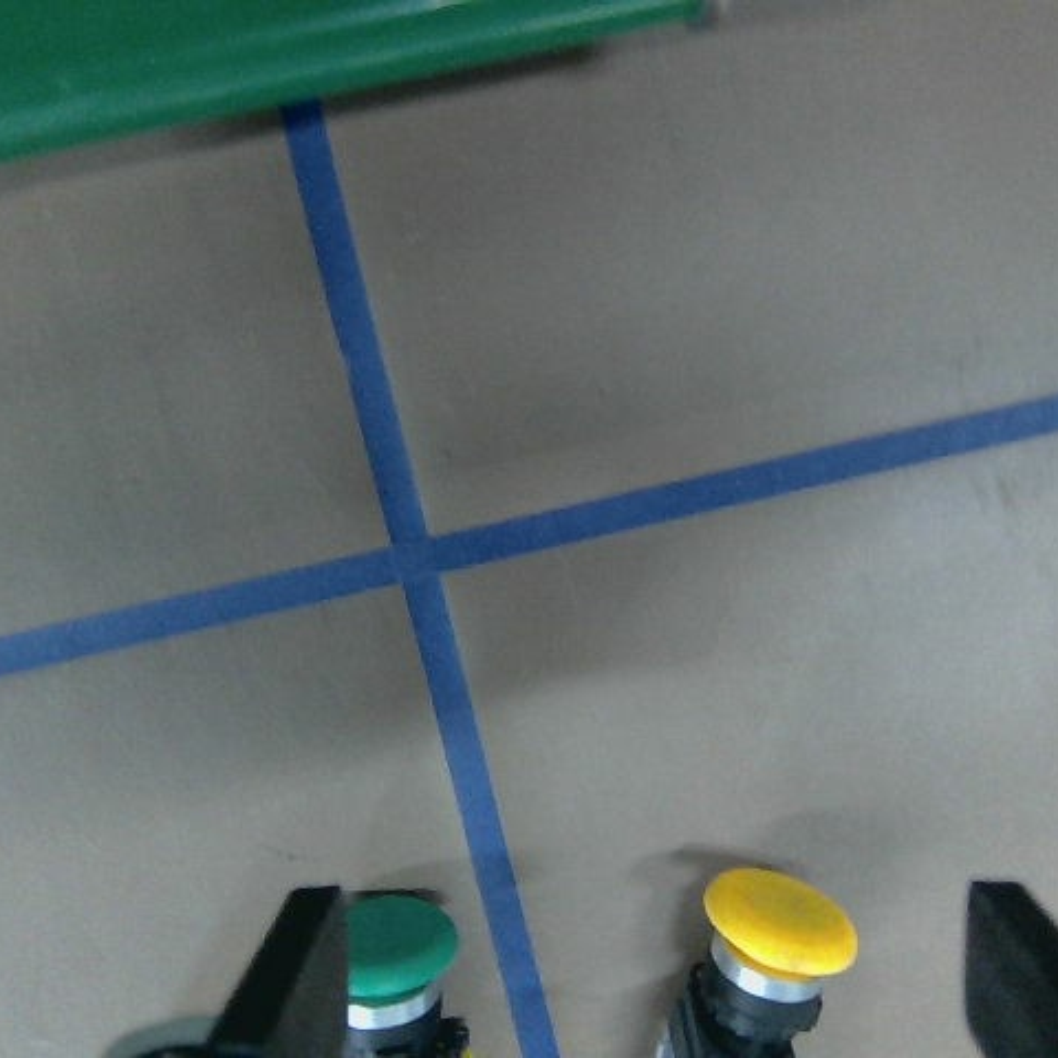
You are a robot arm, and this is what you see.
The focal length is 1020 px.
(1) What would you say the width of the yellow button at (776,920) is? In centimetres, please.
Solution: Close to 3.5 cm.
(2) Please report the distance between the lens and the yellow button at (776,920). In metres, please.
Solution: The camera is 0.259 m from the yellow button at (776,920).
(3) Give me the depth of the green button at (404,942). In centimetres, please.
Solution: About 25.3 cm.
